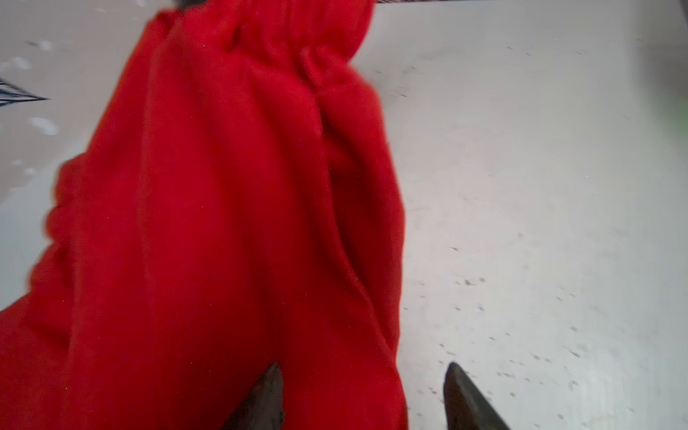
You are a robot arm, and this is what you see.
which is nearer, the spot at pixel <192, 142> or the spot at pixel <626, 206>
Answer in a sentence. Between the spot at pixel <192, 142> and the spot at pixel <626, 206>, the one closer to the camera is the spot at pixel <192, 142>.
distance camera the spot at pixel <557, 316>
Use cm. Answer in a sentence. The distance from the camera to the spot at pixel <557, 316> is 17.0 cm.
Determine whether the spot at pixel <414, 400> or the spot at pixel <232, 116> is closer to the camera. Answer in a sentence. Of the spot at pixel <414, 400> and the spot at pixel <232, 116>, the one in front from the camera's view is the spot at pixel <232, 116>.
